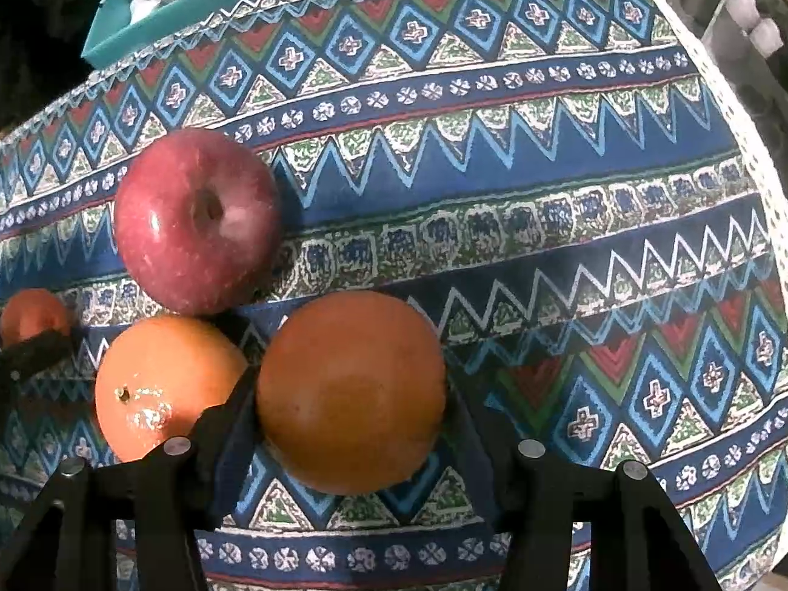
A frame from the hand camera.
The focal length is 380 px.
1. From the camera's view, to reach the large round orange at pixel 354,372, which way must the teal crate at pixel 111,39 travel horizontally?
Right.
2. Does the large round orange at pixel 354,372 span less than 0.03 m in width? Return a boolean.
False
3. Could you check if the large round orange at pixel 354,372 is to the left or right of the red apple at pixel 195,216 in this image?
Right.
